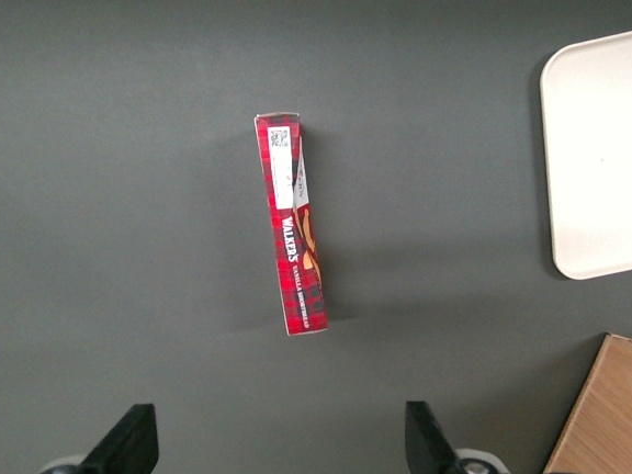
1. What would a ruler say the box is, lengthwise?
a: 22.8 cm
b: 14.5 cm
a
2. Please tell me the depth of the box as seen from the camera.
a: 76.7 cm
b: 42.4 cm
b
3. Please determine how far apart the tray at column 601, row 154 and the box at column 294, row 239 are.
a: 37.3 cm
b: 77.6 cm
a
